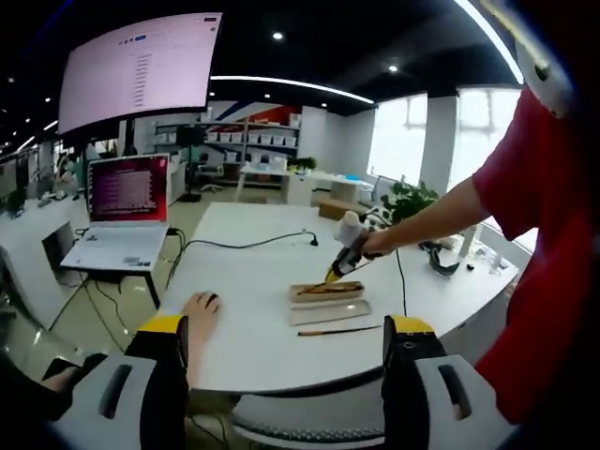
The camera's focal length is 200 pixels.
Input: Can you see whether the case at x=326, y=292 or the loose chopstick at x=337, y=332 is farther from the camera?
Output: the case
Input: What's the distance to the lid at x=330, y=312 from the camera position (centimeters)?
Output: 49.8 centimeters
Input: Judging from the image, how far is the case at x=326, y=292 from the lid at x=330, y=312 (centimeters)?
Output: 7.7 centimeters
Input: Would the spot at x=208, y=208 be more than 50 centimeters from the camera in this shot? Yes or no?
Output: yes
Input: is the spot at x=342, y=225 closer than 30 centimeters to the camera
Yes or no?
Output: no
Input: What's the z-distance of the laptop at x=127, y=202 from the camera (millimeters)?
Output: 500 millimeters
